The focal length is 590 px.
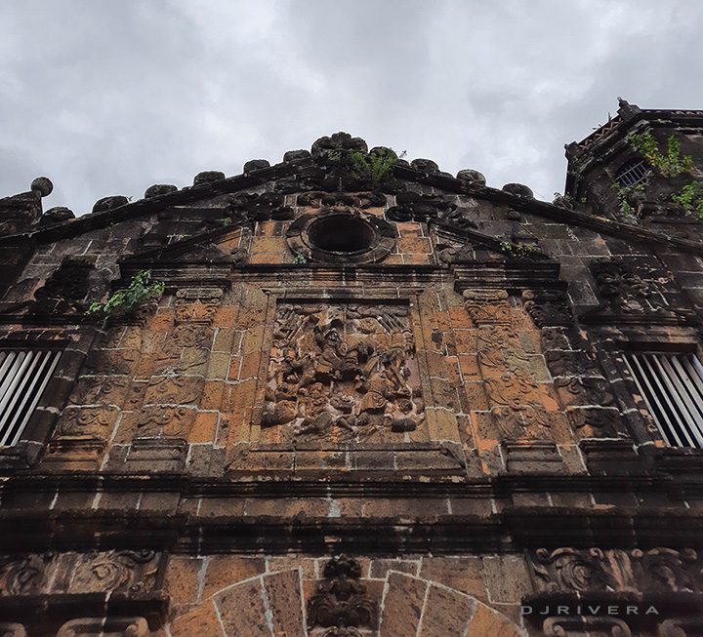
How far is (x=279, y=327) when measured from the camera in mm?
7316

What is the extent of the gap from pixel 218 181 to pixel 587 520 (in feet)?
24.5

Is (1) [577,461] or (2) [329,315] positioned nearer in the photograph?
(1) [577,461]

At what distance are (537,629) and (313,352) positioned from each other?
3597 millimetres

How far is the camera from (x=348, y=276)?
26.3ft

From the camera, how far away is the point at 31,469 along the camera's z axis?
18.8 ft

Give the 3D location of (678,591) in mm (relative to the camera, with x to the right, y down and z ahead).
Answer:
(2690, 2252, 4859)

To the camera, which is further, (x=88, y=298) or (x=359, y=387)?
(x=88, y=298)

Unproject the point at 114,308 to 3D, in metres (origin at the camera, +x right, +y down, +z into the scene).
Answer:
(-2.98, -0.12, 7.42)

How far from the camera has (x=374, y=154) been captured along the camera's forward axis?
10.3m

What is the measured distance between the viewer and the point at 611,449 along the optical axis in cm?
593

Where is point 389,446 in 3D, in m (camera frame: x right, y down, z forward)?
(0.38, 1.30, 6.00)

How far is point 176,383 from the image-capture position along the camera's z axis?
21.4ft

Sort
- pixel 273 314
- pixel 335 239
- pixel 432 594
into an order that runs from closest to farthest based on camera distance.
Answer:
1. pixel 432 594
2. pixel 273 314
3. pixel 335 239

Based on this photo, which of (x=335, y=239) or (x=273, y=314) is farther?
(x=335, y=239)

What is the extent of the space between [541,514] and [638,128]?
1184cm

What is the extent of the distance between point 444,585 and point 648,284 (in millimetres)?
5330

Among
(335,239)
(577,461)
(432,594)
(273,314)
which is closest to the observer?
(432,594)

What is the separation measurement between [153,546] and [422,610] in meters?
2.36

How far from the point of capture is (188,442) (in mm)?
6043

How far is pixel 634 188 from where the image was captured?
36.9ft

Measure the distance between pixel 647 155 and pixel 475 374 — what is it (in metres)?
8.73

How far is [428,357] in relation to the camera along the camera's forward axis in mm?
6914
